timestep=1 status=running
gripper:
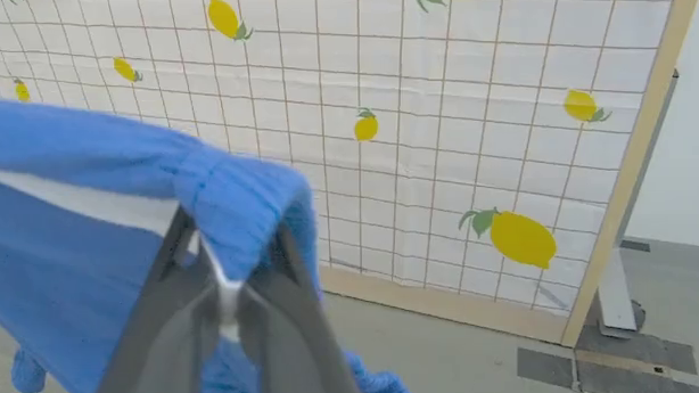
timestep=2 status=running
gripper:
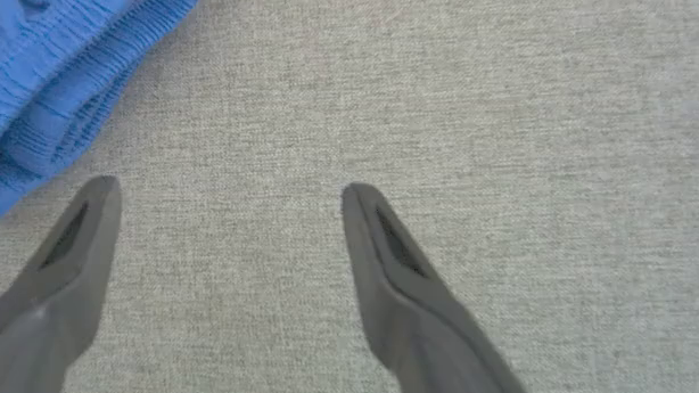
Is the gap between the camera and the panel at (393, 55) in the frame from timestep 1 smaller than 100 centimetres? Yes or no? Yes
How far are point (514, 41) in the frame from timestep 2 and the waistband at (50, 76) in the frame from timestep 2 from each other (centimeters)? 13.3 centimetres
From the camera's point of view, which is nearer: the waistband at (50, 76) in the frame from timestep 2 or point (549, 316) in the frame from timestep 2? The waistband at (50, 76) in the frame from timestep 2
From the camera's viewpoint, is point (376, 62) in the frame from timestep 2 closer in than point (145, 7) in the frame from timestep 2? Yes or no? No
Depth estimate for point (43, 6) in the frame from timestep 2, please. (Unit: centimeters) 13.7 centimetres
